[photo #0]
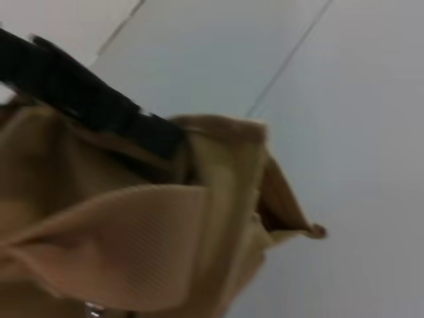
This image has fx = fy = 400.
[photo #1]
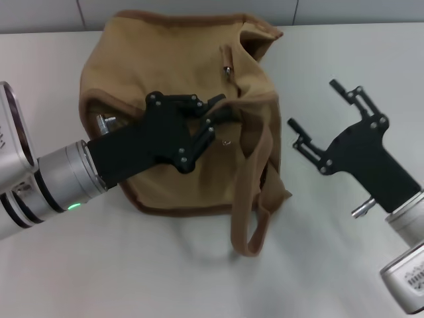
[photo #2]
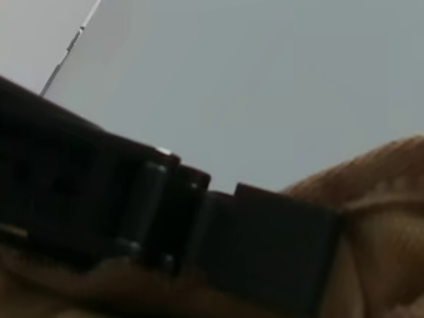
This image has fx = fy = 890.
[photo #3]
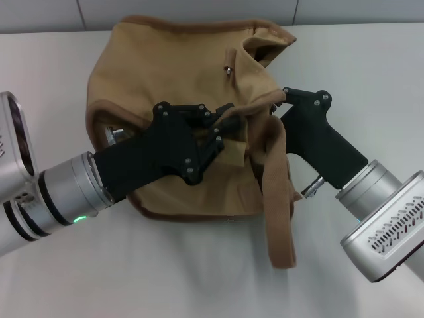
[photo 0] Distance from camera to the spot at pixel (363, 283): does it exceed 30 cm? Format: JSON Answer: {"value": true}
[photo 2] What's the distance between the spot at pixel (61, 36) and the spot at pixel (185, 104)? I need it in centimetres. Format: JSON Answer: {"value_cm": 19.3}
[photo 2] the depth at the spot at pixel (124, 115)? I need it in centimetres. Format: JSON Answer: {"value_cm": 78.8}
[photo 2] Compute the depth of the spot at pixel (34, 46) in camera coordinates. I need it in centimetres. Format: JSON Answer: {"value_cm": 87.0}
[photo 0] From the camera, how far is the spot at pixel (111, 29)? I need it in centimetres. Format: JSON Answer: {"value_cm": 89.5}
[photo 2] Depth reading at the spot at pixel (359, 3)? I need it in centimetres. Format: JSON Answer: {"value_cm": 68.9}
